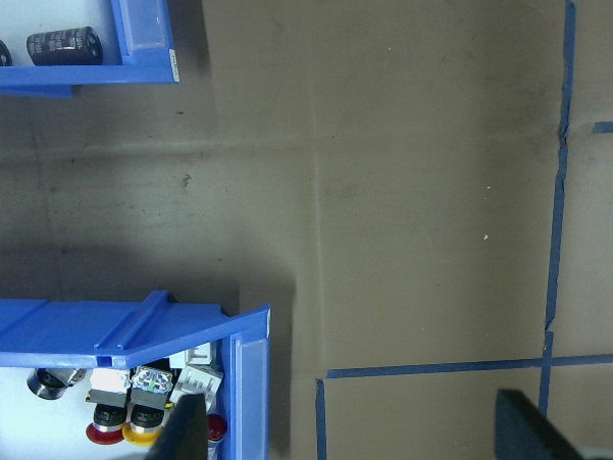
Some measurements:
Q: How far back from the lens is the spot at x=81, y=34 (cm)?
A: 37.0 centimetres
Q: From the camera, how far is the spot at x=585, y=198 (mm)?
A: 448 millimetres
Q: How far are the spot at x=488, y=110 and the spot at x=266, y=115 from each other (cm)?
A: 20.3 centimetres
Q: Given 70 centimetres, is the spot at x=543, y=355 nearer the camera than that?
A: yes
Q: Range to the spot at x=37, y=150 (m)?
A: 0.439 metres
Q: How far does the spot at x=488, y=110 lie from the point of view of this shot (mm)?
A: 430 millimetres
